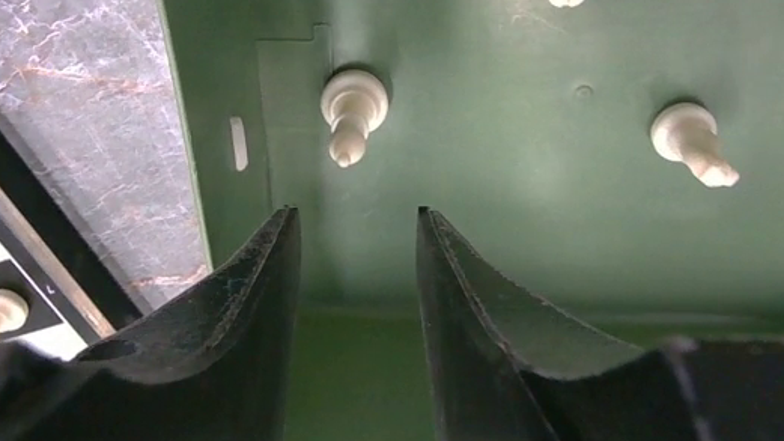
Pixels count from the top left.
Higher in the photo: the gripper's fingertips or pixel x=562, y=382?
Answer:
In the photo, the gripper's fingertips appear higher than pixel x=562, y=382.
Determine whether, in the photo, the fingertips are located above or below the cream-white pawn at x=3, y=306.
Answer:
The fingertips appear above the cream-white pawn at x=3, y=306 in the photo.
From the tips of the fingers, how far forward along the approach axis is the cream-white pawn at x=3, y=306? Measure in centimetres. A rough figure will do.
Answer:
Close to 2 cm.
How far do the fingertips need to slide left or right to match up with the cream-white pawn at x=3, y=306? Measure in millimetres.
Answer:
About 123 mm left.
